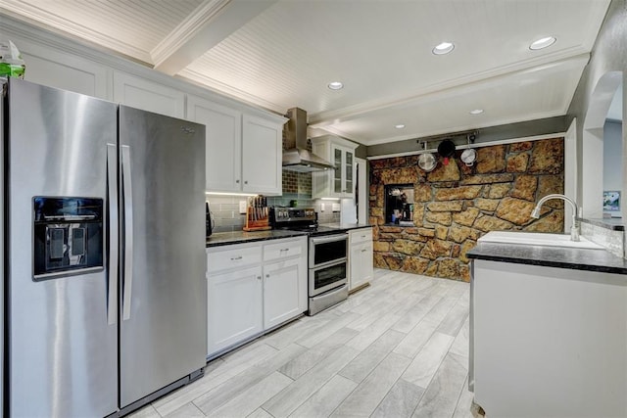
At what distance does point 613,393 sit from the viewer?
1.21m

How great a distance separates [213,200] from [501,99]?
3624 millimetres

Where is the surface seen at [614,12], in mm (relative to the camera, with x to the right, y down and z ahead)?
(1786, -1168, 1618)

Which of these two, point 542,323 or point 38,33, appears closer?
point 542,323

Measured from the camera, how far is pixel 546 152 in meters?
3.81

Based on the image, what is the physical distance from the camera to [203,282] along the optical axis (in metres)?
1.95

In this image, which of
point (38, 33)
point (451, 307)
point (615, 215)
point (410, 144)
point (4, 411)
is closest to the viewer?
point (4, 411)

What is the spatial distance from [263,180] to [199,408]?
209 centimetres

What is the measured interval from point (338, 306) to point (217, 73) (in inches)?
115

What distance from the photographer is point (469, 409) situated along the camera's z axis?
5.42ft

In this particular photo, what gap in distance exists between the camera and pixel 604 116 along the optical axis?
2244 mm

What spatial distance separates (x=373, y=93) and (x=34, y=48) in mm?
2920

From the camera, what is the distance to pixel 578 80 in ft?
9.08

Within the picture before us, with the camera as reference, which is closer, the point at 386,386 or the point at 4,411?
the point at 4,411

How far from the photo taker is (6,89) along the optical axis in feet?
4.02

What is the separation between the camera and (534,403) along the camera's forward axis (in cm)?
140

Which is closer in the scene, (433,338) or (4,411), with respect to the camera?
(4,411)

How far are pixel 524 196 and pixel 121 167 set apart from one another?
4785 mm

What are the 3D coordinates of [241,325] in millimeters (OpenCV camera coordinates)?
(-615, 996, 2332)

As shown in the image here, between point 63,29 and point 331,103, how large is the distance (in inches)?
103

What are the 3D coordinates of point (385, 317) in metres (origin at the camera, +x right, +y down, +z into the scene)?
(0.80, 1.20, 3.01)

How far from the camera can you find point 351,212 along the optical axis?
5152 millimetres

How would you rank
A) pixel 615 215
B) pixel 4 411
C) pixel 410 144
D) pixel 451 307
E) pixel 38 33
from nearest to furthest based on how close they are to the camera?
pixel 4 411, pixel 38 33, pixel 615 215, pixel 451 307, pixel 410 144
